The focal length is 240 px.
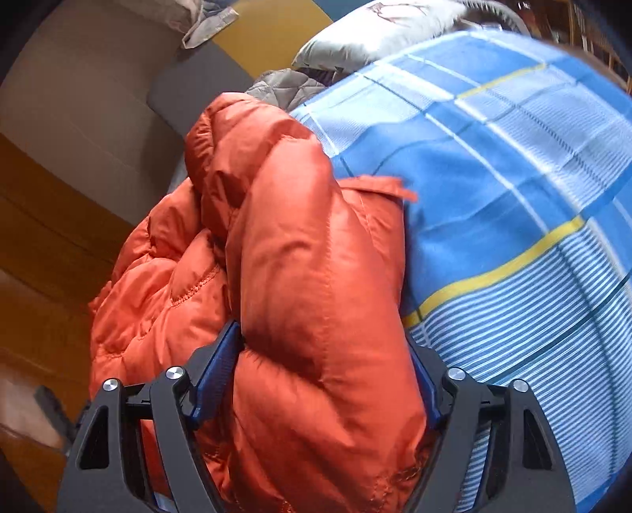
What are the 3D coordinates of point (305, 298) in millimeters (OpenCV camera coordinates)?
(-3, 11, 79)

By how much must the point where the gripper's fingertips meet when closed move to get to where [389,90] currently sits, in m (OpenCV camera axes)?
(0.085, -0.232, 0.087)

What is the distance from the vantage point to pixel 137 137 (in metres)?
0.92

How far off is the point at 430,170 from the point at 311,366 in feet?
0.48

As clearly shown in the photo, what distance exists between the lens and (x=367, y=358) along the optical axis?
70mm

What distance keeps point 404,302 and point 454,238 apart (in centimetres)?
4.5

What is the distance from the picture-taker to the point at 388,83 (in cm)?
22.3

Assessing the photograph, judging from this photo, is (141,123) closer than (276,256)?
No

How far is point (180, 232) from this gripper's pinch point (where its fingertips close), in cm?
13.4

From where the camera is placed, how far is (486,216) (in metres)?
0.11

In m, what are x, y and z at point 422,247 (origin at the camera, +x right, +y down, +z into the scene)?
(0.060, -0.009, 0.125)

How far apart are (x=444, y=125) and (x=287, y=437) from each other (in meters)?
0.22

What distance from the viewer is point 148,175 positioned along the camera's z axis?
1109 millimetres

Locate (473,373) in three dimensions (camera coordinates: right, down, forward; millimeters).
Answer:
(71, 49, 84)

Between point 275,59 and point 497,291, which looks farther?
point 275,59

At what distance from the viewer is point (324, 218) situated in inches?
3.61

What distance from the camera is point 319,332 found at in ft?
0.25

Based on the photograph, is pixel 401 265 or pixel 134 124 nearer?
pixel 401 265

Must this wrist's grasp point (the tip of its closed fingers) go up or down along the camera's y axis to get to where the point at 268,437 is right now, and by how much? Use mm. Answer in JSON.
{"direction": "down", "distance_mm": 26}

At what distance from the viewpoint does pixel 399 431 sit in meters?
0.06

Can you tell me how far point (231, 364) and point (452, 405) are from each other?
0.274ft

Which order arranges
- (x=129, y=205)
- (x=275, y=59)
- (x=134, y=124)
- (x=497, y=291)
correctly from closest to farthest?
(x=497, y=291), (x=275, y=59), (x=134, y=124), (x=129, y=205)

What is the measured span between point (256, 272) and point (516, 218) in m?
0.14

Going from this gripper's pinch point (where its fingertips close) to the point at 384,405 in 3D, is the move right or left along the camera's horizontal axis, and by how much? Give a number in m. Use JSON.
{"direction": "right", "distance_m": 0.021}

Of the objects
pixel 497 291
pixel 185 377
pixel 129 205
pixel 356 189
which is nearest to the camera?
pixel 185 377

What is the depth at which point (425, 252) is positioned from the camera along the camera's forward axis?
4.82 inches

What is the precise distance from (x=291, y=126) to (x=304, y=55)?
0.60 meters
